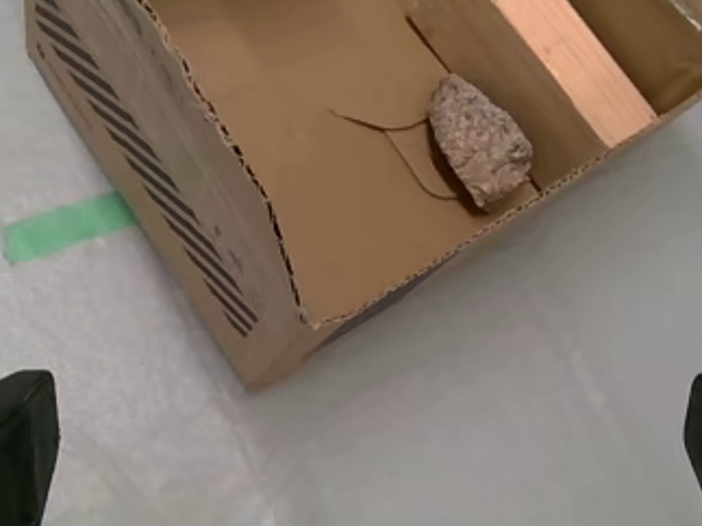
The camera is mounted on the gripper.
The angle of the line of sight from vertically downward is 27 deg.
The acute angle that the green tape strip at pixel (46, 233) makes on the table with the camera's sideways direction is 27 deg.
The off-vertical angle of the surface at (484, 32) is 1 deg.
